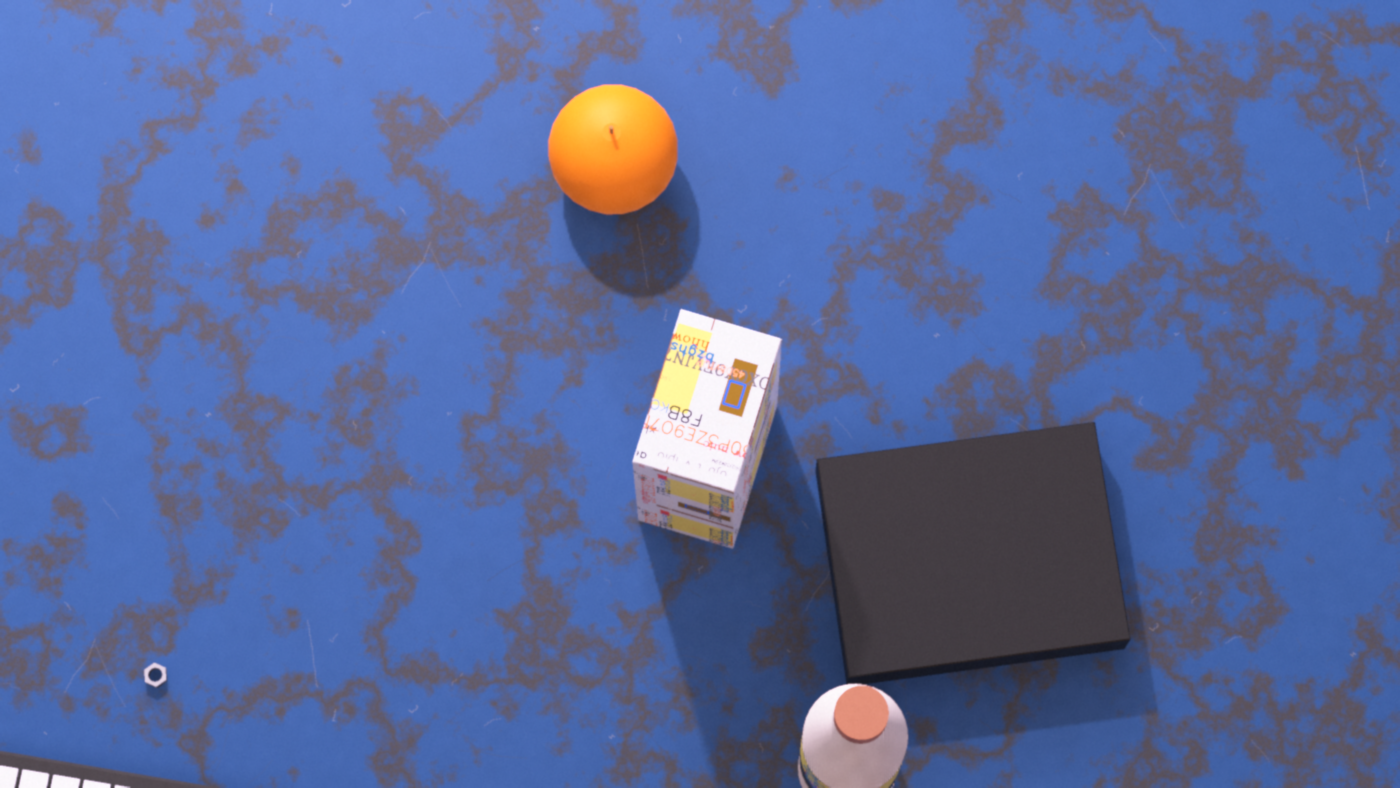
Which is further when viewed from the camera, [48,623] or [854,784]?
[48,623]

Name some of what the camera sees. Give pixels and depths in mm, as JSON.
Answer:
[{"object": "box", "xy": [971, 554], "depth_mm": 2301}, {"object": "bottle", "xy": [852, 740], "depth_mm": 2089}]

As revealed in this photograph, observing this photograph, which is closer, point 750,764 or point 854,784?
point 854,784

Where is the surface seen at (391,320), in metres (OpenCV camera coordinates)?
(-0.193, -0.046, 2.374)

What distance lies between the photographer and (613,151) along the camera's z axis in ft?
7.618

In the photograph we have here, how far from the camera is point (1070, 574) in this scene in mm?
2298

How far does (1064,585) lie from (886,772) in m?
0.202

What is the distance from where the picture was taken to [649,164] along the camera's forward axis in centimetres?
232.9

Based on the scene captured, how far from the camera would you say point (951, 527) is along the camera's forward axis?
230.5 cm

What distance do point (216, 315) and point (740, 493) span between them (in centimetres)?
36.9

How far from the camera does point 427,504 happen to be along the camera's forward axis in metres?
2.347

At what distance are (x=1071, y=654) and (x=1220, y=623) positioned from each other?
95 millimetres

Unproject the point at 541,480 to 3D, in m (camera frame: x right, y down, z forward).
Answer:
(-0.098, 0.053, 2.350)

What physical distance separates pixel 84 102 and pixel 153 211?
8.5 cm

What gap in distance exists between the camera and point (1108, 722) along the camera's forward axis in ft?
7.593

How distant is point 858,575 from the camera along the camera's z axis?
229.8 centimetres

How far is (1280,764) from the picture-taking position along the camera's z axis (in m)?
2.308
